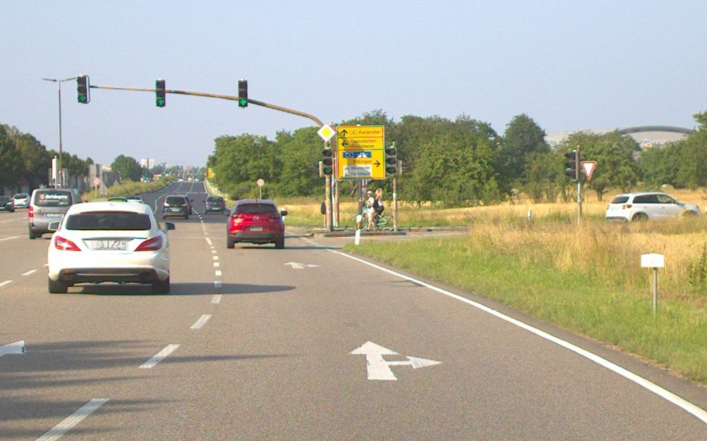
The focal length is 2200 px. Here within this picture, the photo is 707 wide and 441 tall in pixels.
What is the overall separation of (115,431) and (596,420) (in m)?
3.29

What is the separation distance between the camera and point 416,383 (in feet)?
59.1

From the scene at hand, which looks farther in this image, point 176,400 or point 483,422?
point 176,400

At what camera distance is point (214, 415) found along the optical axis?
49.9ft

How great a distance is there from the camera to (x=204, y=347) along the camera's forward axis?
22033 millimetres

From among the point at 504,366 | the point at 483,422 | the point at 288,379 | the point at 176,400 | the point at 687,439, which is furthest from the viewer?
the point at 504,366

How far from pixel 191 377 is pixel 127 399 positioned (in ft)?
7.03

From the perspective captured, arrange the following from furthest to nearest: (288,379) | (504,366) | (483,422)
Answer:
1. (504,366)
2. (288,379)
3. (483,422)

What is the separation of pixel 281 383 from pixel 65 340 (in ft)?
18.6

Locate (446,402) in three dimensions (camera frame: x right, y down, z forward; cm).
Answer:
(69, 135, 1638)

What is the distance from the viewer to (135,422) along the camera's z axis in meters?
14.7

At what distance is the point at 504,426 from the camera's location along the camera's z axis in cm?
1465

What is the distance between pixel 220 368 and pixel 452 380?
7.42 feet

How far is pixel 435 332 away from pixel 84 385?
7.77m

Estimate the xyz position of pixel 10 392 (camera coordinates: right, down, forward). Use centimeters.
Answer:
(-263, 131, 1691)

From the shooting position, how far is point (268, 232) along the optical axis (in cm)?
6653

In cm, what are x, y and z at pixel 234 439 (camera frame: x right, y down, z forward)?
(-75, 136, 1377)

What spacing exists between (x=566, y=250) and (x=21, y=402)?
94.8 feet

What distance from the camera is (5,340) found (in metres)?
22.9

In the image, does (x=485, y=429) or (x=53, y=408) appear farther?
(x=53, y=408)

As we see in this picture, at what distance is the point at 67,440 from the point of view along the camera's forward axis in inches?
538

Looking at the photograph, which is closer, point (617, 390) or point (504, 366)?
point (617, 390)

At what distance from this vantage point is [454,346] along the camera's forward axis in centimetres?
2230
